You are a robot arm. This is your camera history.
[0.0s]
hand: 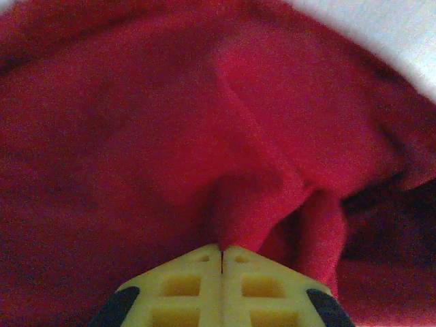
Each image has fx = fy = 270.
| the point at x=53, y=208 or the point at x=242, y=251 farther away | point at x=53, y=208 |
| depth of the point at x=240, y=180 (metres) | 0.105 |
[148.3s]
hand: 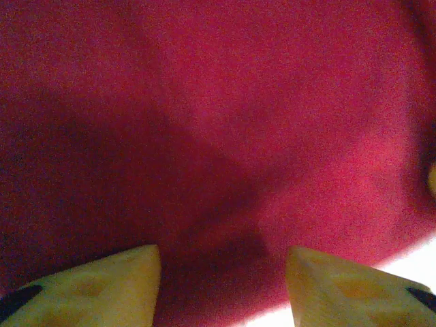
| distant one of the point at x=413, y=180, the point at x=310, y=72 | point at x=413, y=180 |
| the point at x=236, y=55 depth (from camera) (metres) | 0.089 |
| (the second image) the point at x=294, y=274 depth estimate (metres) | 0.083 |
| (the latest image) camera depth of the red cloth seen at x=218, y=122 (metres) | 0.091 |
